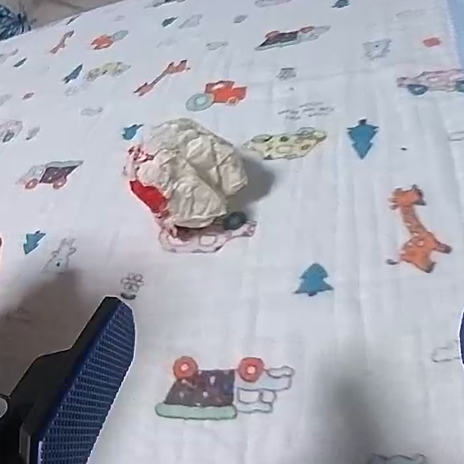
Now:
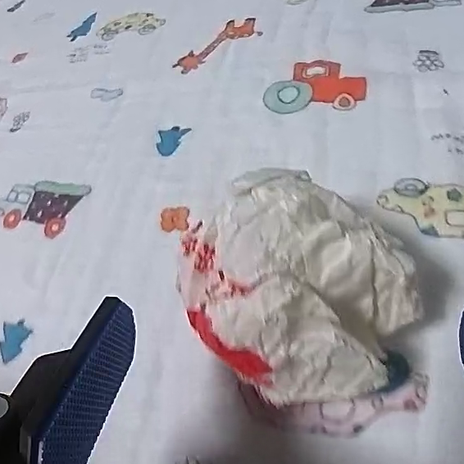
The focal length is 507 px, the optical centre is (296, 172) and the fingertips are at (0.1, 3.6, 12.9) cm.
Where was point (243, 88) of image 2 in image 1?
[175, 100]
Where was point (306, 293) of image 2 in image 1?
[179, 158]
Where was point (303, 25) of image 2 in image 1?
[216, 61]
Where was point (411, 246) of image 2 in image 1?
[254, 164]
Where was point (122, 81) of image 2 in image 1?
[101, 103]
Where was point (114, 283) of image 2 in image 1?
[94, 201]
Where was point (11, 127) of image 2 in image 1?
[26, 137]
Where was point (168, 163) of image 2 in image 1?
[129, 143]
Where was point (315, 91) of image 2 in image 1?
[216, 97]
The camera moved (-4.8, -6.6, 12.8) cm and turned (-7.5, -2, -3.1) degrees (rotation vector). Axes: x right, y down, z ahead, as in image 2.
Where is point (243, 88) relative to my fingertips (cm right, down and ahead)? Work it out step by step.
In image 1: (175, 100)
Lens distortion: small
Corrected for the turn = (175, 100) rotated by (7.5, 2, 3.1) degrees = (196, 25)
Parallax in y = 25 − 88 = -63 px
Pixels from centre = 25 − 172 = -147 px
Depth = (focal length × move down − pixels from centre × move ahead) ÷ parallax = (507 × (-6.6) − (-147) × 12.8) ÷ (-63) = (-3346.2 − (-1881.6)) ÷ (-63) = -1464.6 ÷ (-63) = 23.2 cm
Right of the camera = (x − centre x) × depth ÷ focal length = (243 − 296) × 23.2 ÷ 507 = -2.4 cm
Down from the camera = (y − centre y) × depth ÷ focal length = (88 − 172) × 23.2 ÷ 507 = -3.8 cm
Offset = (right, down, depth) − fingertips = (-2.4, -3.8, 23.2) − (0.1, 3.6, 12.9) = (-2.5, -7.4, 10.3) cm
Would the fingertips close on that exact spot? no
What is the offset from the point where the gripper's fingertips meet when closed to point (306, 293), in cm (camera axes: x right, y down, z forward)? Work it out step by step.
In image 1: (179, 158)
Lens distortion: small
Corrected for the turn = (179, 158) rotated by (7.5, 2, 3.1) degrees = (199, 85)
Parallax in y = 85 − 293 = -208 px
Pixels from centre = 85 − 172 = -87 px
Depth = (focal length × move down − pixels from centre × move ahead) ÷ parallax = (507 × (-6.6) − (-87) × 12.8) ÷ (-208) = (-3346.2 − (-1113.6)) ÷ (-208) = -2232.6 ÷ (-208) = 10.7 cm
Right of the camera = (x − centre x) × depth ÷ focal length = (306 − 296) × 10.7 ÷ 507 = 0.2 cm
Down from the camera = (y − centre y) × depth ÷ focal length = (293 − 172) × 10.7 ÷ 507 = 2.6 cm
Offset = (right, down, depth) − fingertips = (0.2, 2.6, 10.7) − (0.1, 3.6, 12.9) = (0.1, -1.0, -2.2) cm
Would the fingertips close on that exact spot? maybe
